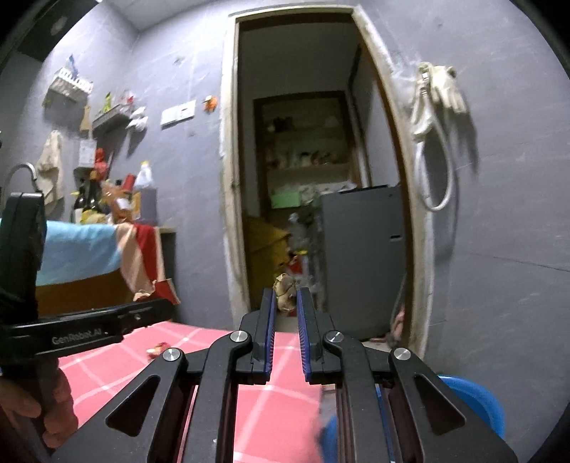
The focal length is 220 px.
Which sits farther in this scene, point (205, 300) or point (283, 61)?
point (283, 61)

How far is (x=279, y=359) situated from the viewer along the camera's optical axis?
28.1cm

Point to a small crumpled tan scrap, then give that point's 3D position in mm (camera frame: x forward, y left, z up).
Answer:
[284, 288], at (128, -1, -30)

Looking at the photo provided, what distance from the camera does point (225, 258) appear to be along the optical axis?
0.775 metres

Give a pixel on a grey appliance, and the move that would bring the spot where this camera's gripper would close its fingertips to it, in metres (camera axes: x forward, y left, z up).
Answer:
(363, 256), offset (0.946, -0.415, -0.062)

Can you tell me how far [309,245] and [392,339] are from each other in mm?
947

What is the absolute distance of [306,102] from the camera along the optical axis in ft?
6.442

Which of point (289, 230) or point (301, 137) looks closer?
point (289, 230)

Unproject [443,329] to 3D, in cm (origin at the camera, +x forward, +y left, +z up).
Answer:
(67.7, -67.4, -38.5)

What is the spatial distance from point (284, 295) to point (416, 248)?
79.4cm

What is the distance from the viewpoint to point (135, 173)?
2.624 ft

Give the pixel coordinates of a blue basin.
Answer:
[473, 402]

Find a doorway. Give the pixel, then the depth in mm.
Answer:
(228, 178), 767 mm

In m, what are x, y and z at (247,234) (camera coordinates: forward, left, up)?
(0.915, 0.150, 0.013)

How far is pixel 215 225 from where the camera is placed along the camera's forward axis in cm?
77.2

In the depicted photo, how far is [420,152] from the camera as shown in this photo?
1.827 feet

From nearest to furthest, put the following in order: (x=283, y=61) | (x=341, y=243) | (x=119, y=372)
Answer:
(x=119, y=372)
(x=341, y=243)
(x=283, y=61)

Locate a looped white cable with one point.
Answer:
(450, 173)

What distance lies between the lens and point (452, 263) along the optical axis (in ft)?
2.141

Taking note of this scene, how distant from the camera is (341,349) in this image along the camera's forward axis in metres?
0.069

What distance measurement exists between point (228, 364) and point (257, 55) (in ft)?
6.448

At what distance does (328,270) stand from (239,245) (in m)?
0.505
